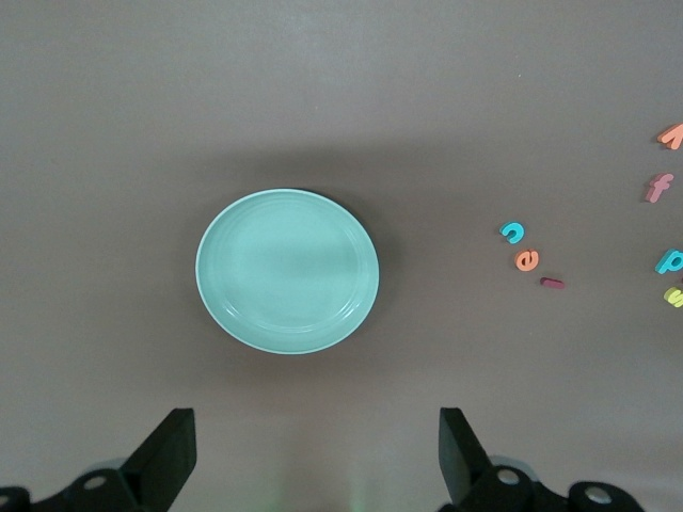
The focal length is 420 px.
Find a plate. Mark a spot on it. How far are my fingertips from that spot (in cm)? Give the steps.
Where the fingertips would meet: at (318, 416), depth: about 16.4 cm
Plate: at (288, 267), depth: about 46.5 cm
Forward = object depth - fingertip depth = 46.5 - 16.4 = 30.1 cm
Right of the fingertips: about -5.3 cm
Down from the fingertips: about -5.5 cm
Straight-line distance = sqrt(forward^2 + right^2 + down^2) = sqrt(30.1^2 + (-5.3)^2 + (-5.5)^2) = 31.1 cm
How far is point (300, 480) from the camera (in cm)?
60.0
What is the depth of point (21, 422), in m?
0.54
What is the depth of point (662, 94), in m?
0.42
